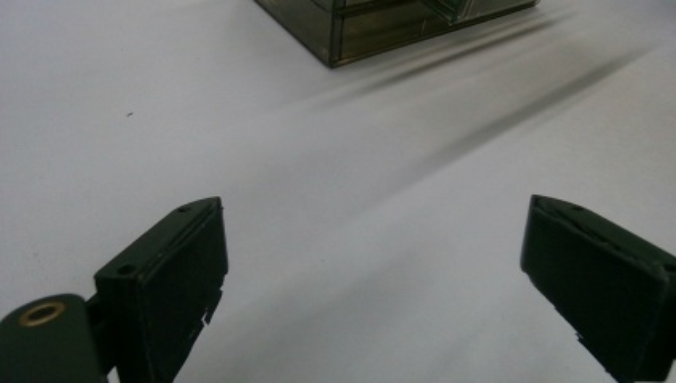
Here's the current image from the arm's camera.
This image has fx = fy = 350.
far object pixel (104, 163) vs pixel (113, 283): Pixel (104, 163).
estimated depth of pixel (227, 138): 18.2 cm.
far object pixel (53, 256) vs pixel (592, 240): Pixel (53, 256).
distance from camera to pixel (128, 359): 6.4 cm.
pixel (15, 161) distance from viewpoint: 15.9 cm.
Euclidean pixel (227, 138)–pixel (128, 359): 13.3 cm.
